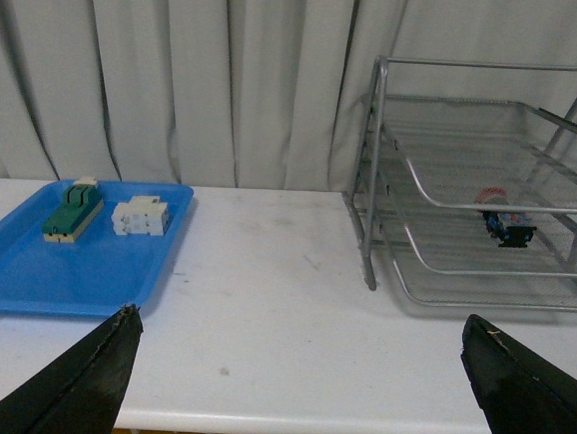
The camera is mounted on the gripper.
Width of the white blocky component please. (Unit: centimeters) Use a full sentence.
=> Measured across, the white blocky component comes to 8.2 cm.
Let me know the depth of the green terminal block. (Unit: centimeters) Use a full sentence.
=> The camera sees the green terminal block at a depth of 59.7 cm.
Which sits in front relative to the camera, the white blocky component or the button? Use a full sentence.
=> Of the two, the white blocky component and the button, the one nearest the camera is the button.
